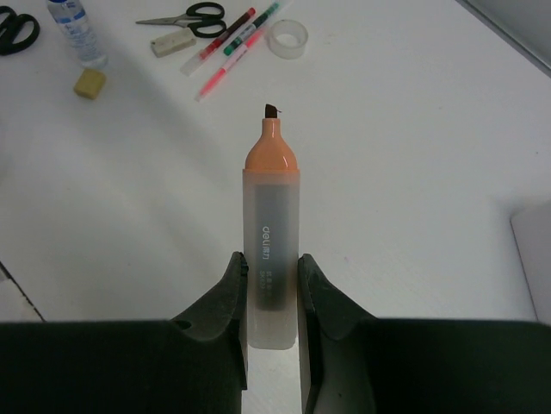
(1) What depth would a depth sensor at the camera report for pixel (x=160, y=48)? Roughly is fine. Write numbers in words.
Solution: sixteen inches
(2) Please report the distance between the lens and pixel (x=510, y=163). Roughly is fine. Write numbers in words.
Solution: seventeen inches
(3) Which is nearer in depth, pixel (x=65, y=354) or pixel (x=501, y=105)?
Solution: pixel (x=65, y=354)
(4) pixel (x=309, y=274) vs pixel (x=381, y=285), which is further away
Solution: pixel (x=381, y=285)
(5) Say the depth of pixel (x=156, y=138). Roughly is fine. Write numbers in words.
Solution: fifteen inches
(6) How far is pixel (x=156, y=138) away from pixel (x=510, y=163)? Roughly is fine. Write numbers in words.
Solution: eighteen inches
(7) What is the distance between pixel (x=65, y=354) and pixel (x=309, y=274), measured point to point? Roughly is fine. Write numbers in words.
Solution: four inches
